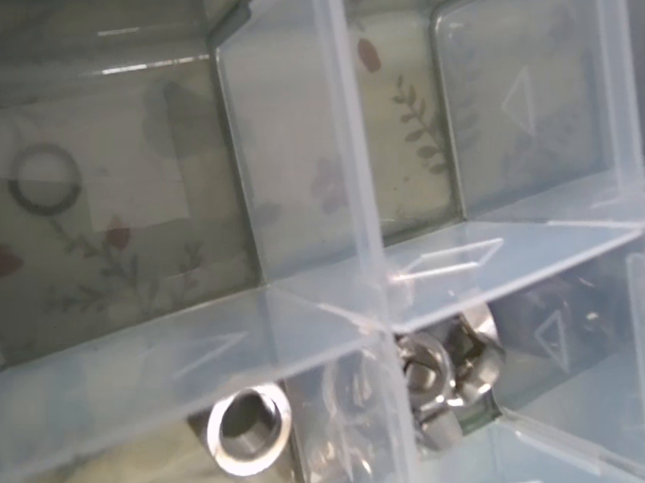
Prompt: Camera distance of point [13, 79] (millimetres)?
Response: 109 mm

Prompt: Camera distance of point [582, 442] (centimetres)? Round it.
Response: 16 cm

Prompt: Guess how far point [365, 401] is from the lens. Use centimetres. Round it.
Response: 10 cm

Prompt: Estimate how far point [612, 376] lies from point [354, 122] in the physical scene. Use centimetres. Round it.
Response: 10 cm

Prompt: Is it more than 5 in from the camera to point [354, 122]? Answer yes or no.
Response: No

